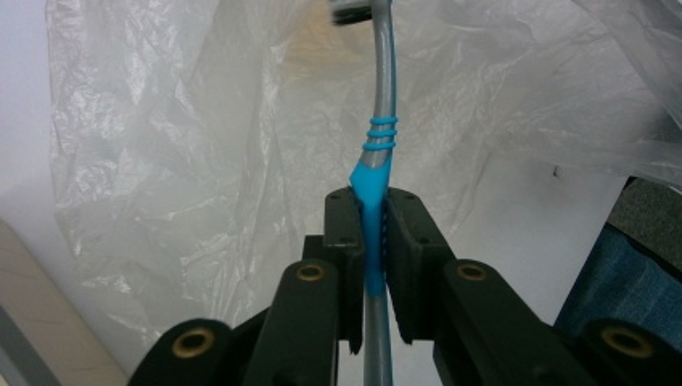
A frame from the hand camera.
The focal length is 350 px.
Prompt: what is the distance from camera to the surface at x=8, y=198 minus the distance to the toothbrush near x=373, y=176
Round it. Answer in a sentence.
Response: The offset in depth of the surface at x=8, y=198 relative to the toothbrush near x=373, y=176 is 14 cm.

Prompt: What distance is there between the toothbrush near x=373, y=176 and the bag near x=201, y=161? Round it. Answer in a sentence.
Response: Between the toothbrush near x=373, y=176 and the bag near x=201, y=161, the distance is 18 cm.

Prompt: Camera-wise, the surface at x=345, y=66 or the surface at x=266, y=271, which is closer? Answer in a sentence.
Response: Looking at the surface at x=345, y=66 and the surface at x=266, y=271, the camera sits closer to the surface at x=266, y=271.

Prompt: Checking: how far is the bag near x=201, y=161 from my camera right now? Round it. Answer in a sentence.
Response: The scene depth at the bag near x=201, y=161 is 23 cm.

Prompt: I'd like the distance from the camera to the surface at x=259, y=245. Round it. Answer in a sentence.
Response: The surface at x=259, y=245 lies at roughly 22 cm from the camera.

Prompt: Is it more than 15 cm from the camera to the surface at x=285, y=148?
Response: Yes.

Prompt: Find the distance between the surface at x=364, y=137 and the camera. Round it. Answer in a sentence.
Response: Along the camera's viewing axis, the surface at x=364, y=137 is 26 cm out.

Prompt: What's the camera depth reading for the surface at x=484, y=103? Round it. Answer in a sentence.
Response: The estimated depth of the surface at x=484, y=103 from the camera is 27 cm.

